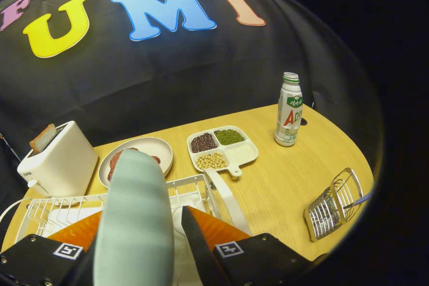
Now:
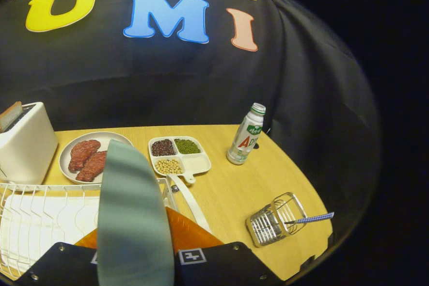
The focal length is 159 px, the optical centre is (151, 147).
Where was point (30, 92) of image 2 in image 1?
[63, 115]
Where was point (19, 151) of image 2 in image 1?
[56, 168]
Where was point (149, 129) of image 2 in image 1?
[186, 126]
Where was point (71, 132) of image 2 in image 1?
[110, 144]
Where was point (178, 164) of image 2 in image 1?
[221, 157]
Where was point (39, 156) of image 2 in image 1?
[78, 170]
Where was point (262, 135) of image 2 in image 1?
[305, 107]
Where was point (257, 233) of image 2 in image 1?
[315, 226]
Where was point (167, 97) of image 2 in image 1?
[198, 90]
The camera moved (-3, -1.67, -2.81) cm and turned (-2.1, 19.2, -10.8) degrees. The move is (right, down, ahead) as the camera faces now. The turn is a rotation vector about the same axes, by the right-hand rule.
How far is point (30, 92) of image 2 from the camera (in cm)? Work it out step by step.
Same point in image 1: (63, 115)
Lens distortion: too large to triangulate
Estimated depth ≈ 44.4 cm
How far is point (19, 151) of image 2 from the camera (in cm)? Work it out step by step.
Same point in image 1: (56, 168)
Lens distortion: too large to triangulate
Estimated depth ≈ 23.0 cm
